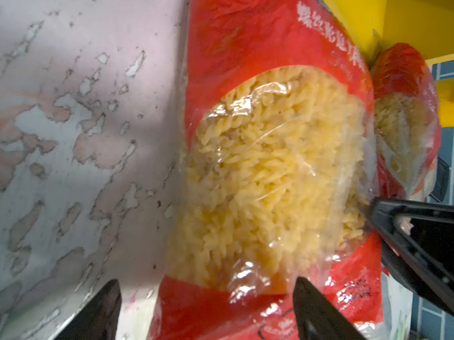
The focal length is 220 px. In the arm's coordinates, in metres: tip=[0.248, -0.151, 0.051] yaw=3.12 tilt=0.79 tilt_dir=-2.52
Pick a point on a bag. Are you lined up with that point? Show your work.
Bag: at (275, 158)
Spot straight below the gripper: (202, 287)
Error right in the picture: about 0.032 m
Error up in the picture: about 0.051 m
Picture right, in the arm's axes = (cos(yaw), sin(yaw)) = (cos(3.12), sin(3.12)) = (-1.000, 0.022)
Picture up, in the arm's axes = (-sin(yaw), cos(yaw)) = (-0.022, -1.000)
Move = error right * picture right + error up * picture up = 0.032 * (-1.000, 0.022) + 0.051 * (-0.022, -1.000) = (-0.033, -0.050) m
Target = tip + move = (0.248, -0.151) + (-0.033, -0.050) = (0.215, -0.201) m
Distance to move = sqrt((-0.033)^2 + (-0.050)^2) = 0.060 m
Lined up (within 0.02 m)? 0.060 >= 0.02, so no
